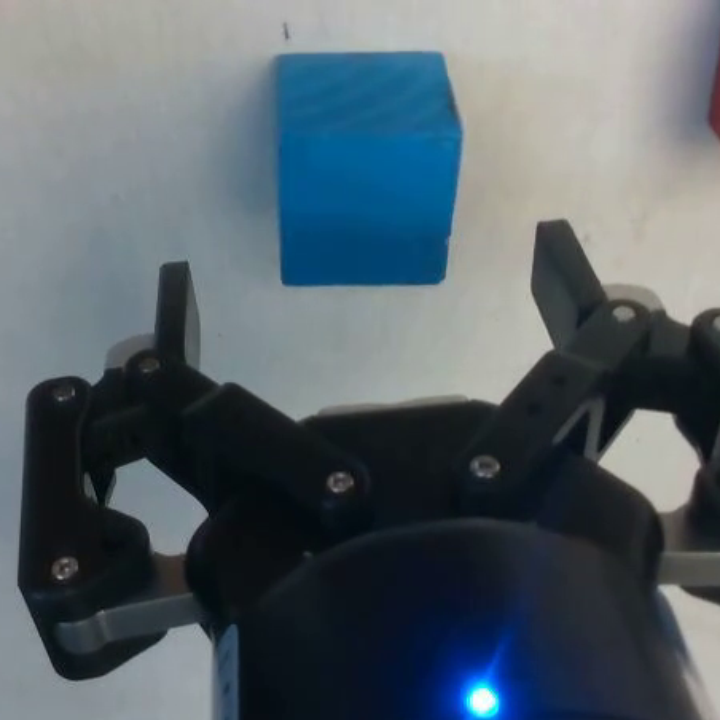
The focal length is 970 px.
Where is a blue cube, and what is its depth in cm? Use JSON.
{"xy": [368, 120], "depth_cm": 26.0}
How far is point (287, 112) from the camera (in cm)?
26.5
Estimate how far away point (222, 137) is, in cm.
31.2
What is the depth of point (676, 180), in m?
0.32
